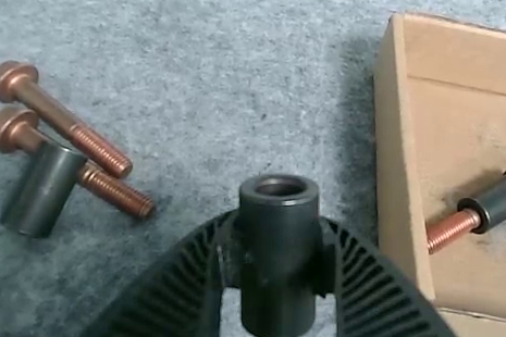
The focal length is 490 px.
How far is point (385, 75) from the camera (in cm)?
24.3
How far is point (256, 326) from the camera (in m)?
0.12
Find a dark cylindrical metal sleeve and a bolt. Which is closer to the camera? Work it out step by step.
Dark cylindrical metal sleeve: at (34, 208), depth ≈ 17.7 cm
Bolt: at (14, 78), depth ≈ 21.1 cm
Comparison: 17.7 < 21.1
Answer: dark cylindrical metal sleeve
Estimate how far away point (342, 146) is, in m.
0.24
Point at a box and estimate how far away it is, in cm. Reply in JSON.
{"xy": [476, 100], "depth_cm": 28.0}
